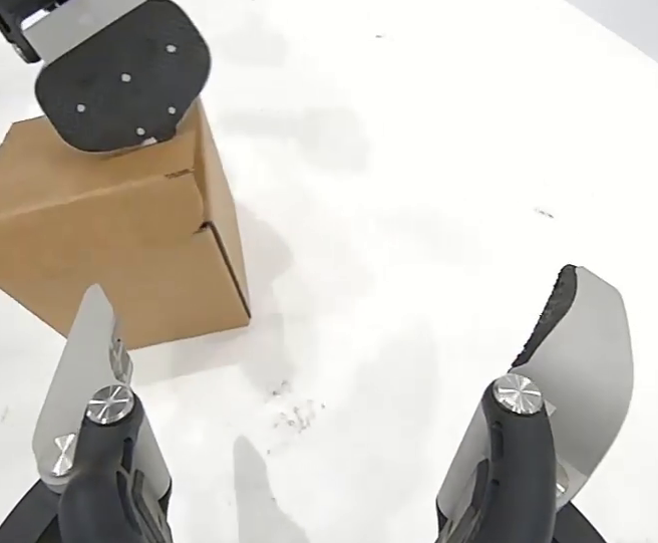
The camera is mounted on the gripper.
Question: How far away does point (36, 108) sit from the point where this was shot? (Unit: centimeters)
Answer: about 32.7cm

Question: Where along the depth axis is point (64, 430), counting from the camera? (Unit: centimeters)
Answer: about 8.5cm

Question: State how much farther from the camera point (553, 11) is than point (190, 288). (Unit: centimeters)
Answer: about 14.6cm

